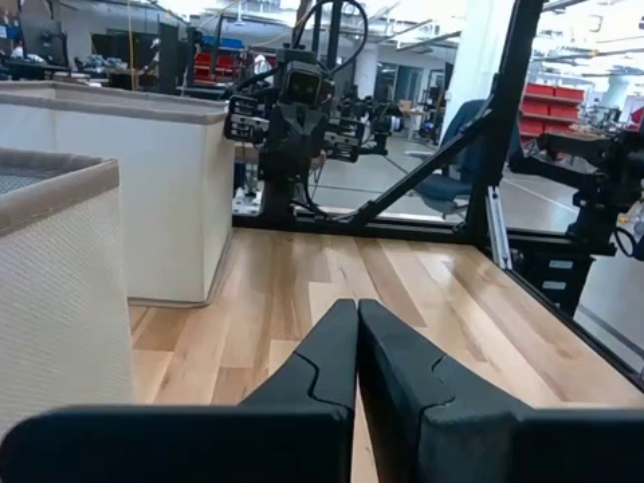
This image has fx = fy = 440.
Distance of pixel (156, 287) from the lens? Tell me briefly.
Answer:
Around 18.3 in.
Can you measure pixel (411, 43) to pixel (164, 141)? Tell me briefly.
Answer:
Close to 181.7 in.
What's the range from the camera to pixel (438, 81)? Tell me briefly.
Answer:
177.4 in, roughly.
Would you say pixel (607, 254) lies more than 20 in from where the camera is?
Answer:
Yes.
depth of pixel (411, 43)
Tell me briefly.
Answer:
The depth is 175.8 in.
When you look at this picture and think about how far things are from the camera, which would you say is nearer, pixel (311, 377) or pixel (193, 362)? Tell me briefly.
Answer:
The closer one is pixel (311, 377).
